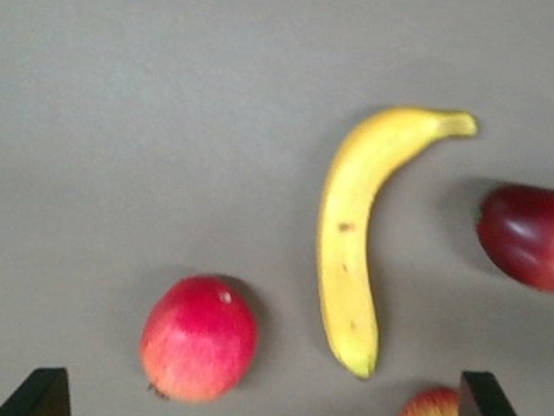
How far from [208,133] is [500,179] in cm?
20.8

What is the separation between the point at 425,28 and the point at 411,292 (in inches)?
7.27

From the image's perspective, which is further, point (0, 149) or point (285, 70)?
point (0, 149)

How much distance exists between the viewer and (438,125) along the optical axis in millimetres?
428

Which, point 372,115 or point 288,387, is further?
point 288,387

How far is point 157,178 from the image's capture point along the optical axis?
0.487 m

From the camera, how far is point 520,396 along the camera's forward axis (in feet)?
1.510

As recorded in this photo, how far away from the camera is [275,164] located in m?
0.473

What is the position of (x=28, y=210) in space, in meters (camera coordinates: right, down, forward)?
(-0.187, 0.001, 0.506)

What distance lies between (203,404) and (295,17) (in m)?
0.289

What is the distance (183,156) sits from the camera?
482 mm

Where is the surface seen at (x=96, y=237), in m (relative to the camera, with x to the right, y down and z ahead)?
(-0.134, 0.021, 0.500)

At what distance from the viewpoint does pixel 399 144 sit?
1.399 ft

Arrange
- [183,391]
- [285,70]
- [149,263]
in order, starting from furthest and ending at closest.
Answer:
[149,263]
[285,70]
[183,391]

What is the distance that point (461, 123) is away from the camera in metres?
0.430

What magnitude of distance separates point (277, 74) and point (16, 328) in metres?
0.276

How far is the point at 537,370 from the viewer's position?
0.457m

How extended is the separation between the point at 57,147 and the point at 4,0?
0.118 meters

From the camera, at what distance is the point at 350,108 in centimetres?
46.0

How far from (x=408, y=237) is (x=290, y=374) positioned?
13.0 cm

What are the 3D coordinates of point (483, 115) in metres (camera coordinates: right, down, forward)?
(0.142, -0.064, 0.445)

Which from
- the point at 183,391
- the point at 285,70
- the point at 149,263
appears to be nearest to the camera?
the point at 183,391
